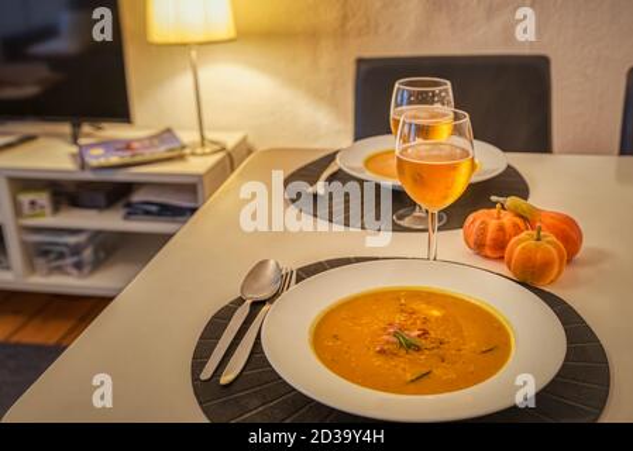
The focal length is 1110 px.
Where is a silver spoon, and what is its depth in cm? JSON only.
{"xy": [250, 295], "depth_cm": 121.8}
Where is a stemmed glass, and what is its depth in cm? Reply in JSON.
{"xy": [434, 159], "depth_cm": 122.8}
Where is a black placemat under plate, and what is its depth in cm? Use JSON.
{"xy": [293, 405], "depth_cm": 105.1}
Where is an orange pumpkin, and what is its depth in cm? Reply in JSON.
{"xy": [549, 223], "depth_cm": 130.2}
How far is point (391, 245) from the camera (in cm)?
136.6
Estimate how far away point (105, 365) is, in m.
1.117
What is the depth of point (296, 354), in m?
1.085
